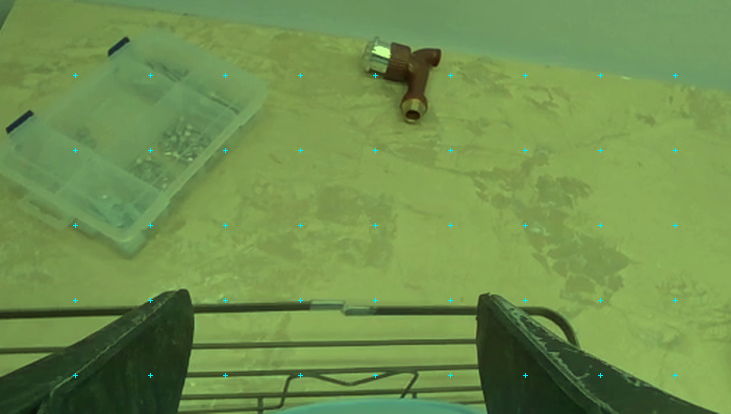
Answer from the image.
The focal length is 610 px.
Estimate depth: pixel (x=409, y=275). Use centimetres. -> about 52.2 cm
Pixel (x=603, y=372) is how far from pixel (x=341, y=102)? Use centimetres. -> about 55.2 cm
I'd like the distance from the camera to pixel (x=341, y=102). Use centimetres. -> about 62.6 cm
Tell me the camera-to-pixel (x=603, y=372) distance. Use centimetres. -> about 9.3 cm
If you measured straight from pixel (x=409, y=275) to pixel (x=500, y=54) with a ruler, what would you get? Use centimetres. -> about 33.4 cm
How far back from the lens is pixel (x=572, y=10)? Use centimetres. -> about 67.7 cm
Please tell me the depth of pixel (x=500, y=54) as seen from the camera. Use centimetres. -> about 72.0 cm
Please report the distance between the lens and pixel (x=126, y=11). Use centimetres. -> about 64.5 cm
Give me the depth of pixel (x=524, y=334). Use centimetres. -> about 11.1 cm
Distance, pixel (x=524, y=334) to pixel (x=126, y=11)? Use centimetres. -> about 64.9 cm
